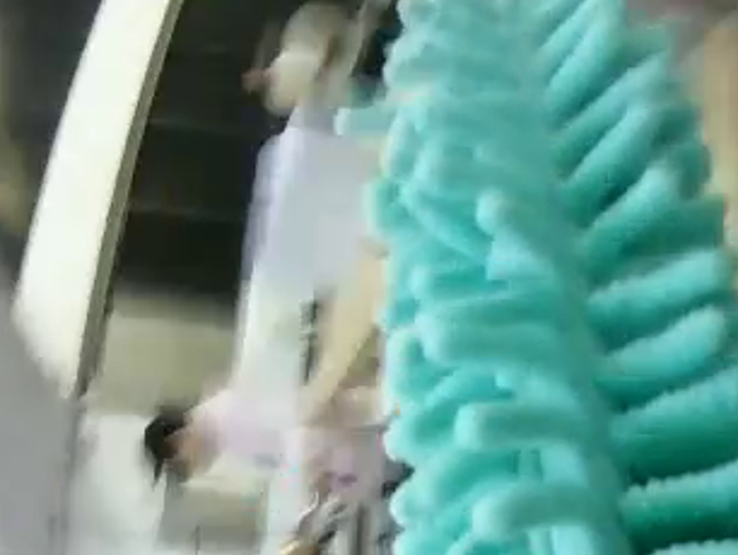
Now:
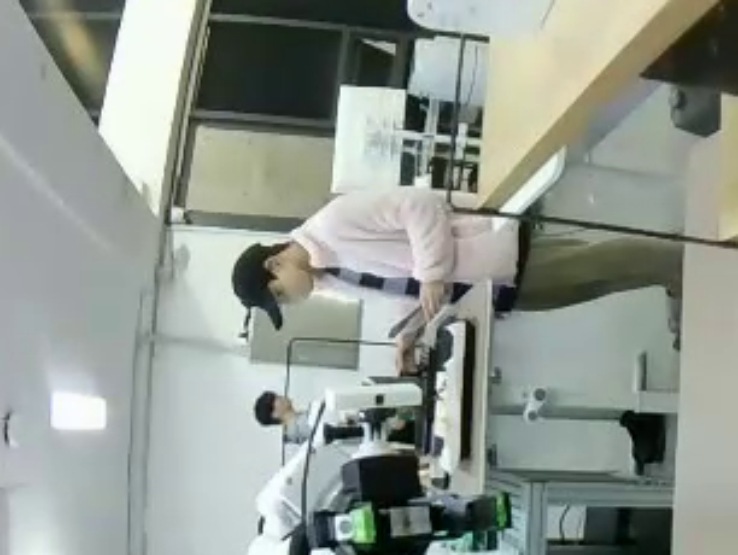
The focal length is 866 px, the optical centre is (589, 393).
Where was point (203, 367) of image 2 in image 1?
out of view
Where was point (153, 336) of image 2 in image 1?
[62, 521]
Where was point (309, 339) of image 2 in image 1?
[210, 533]
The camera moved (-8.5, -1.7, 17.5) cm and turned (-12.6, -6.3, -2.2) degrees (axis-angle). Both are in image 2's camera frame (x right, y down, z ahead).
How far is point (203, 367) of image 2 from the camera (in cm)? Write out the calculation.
In image 1: out of view, so can't triangulate
Depth by eye ~ 552.1 cm
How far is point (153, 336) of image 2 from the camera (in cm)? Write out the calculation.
In image 1: (62, 521)
Lens distortion: too large to triangulate
Depth by eye ~ 539.1 cm
